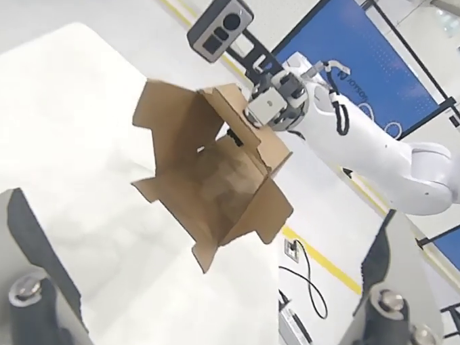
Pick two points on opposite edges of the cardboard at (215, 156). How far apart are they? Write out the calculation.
Real size ≈ 9.0 cm
Endpoints: (160, 201), (252, 127)
Apparent size = √((252 − 160)² + (201 − 127)²) = 118 px
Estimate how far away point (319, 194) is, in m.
2.716
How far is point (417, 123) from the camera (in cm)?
297.3
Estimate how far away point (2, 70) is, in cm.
43.5
